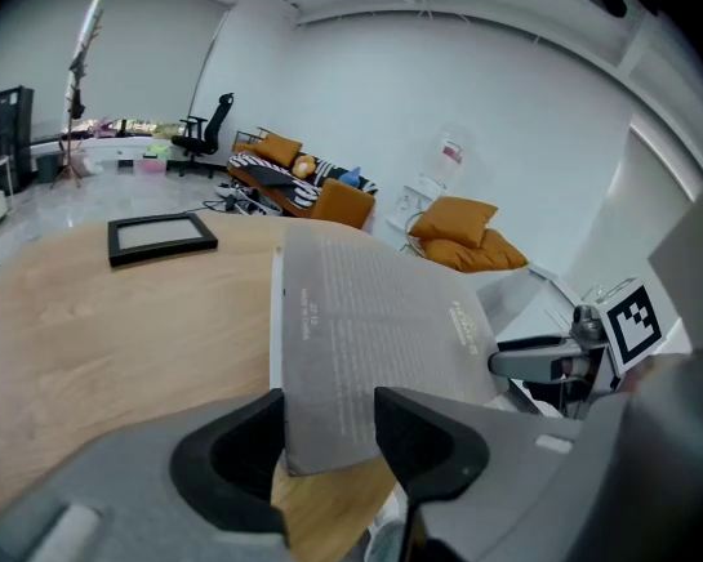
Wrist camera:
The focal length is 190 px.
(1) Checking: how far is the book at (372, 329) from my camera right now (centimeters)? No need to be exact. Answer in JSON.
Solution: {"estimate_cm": 13}
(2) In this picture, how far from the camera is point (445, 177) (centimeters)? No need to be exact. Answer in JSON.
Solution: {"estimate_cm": 132}
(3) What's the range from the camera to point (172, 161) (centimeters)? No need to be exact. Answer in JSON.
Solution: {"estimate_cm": 185}
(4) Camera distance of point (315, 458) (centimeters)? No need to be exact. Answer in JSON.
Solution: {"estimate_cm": 8}
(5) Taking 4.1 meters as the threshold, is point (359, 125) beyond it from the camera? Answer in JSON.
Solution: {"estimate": false}
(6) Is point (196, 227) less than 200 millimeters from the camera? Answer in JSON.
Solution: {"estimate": false}
